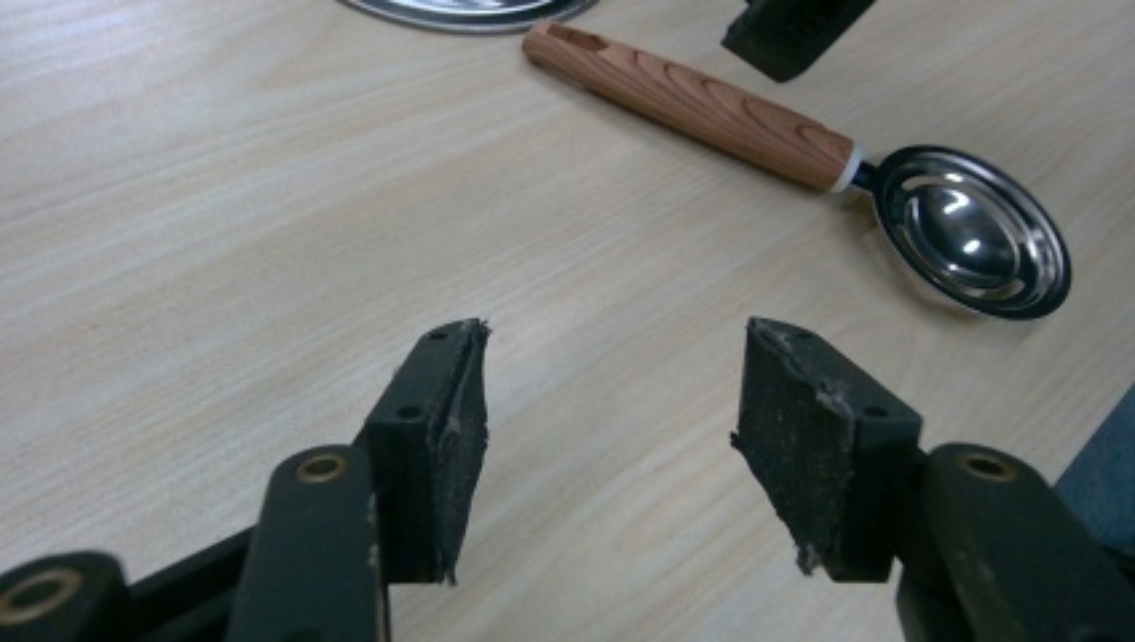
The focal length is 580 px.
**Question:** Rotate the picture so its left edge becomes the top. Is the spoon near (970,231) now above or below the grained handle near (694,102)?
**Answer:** Below

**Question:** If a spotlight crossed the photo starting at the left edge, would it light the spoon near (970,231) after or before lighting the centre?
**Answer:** After

